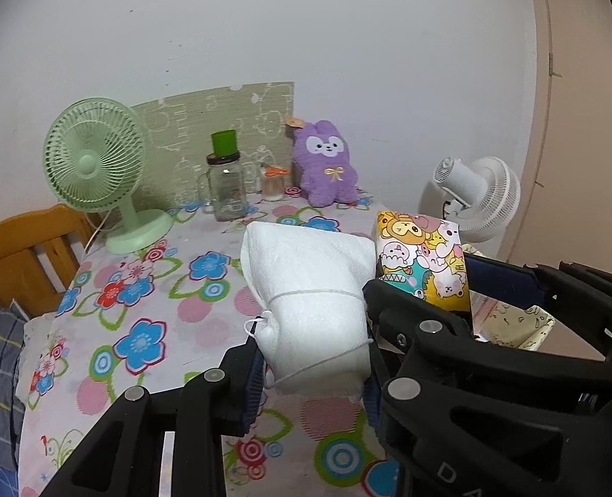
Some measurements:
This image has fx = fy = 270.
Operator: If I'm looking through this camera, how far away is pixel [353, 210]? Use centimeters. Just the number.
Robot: 58.8
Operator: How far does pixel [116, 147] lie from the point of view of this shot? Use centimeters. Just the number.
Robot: 34.5
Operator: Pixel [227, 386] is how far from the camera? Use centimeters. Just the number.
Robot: 7.1
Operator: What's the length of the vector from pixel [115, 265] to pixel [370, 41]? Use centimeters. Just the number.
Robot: 79.9
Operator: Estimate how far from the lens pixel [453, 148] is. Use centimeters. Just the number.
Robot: 80.0
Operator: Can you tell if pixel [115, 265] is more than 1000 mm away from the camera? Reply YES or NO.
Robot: NO.
